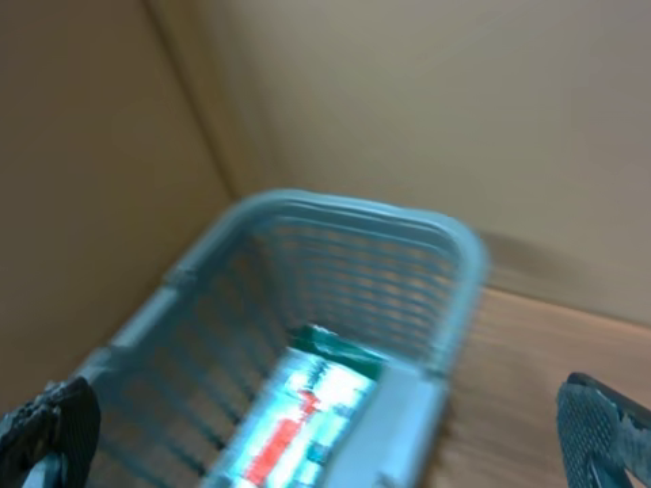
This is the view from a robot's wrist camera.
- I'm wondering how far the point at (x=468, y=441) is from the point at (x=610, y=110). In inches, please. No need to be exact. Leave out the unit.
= 16
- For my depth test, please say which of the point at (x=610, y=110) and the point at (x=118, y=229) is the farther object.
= point at (x=118, y=229)
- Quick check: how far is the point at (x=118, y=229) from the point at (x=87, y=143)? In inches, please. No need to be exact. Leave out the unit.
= 4
